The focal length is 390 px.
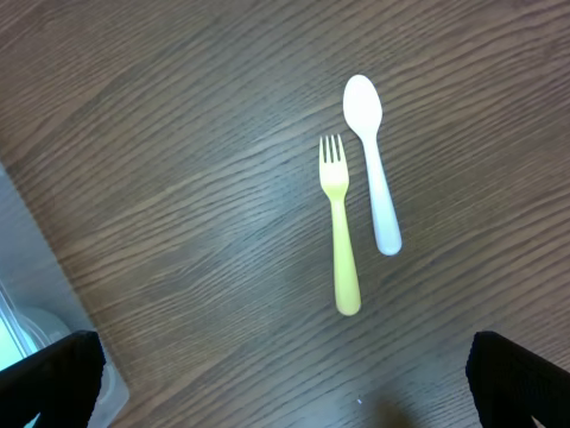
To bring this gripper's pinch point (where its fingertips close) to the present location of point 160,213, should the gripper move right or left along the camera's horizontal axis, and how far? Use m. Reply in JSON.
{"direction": "left", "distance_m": 0.117}

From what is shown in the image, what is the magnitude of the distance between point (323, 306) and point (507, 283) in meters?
0.16

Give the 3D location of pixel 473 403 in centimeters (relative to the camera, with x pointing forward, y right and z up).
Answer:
(34.7, 16.9, -17.0)

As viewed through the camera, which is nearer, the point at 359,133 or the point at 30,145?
the point at 359,133

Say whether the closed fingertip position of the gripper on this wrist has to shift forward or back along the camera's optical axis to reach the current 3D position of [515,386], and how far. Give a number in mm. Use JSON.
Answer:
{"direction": "back", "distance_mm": 18}

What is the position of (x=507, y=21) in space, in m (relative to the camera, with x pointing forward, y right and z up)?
(0.339, 0.197, 0.169)

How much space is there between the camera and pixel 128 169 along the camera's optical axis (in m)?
0.37

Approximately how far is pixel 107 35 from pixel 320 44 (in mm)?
205

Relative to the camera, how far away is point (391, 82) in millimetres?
348

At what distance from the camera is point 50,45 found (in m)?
0.37

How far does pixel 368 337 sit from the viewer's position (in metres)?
0.35

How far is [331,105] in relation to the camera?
0.35 metres

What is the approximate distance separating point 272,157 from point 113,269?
0.617ft

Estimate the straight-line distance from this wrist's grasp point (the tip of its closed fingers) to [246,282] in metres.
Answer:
0.27

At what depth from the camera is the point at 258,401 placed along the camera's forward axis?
1.187 feet

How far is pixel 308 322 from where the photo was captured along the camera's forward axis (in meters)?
0.36

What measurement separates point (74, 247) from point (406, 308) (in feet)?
1.06

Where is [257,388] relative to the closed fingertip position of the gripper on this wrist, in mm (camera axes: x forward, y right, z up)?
(267, -25, -129)

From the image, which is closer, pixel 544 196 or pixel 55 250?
pixel 544 196

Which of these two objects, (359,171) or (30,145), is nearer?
(359,171)

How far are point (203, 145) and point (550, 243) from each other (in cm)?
32.4

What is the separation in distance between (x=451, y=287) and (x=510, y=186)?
0.338ft

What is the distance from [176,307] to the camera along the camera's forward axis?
1.202 feet

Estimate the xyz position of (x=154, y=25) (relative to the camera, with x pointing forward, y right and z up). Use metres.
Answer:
(0.363, -0.124, 0.180)

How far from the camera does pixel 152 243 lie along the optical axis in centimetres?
36.7
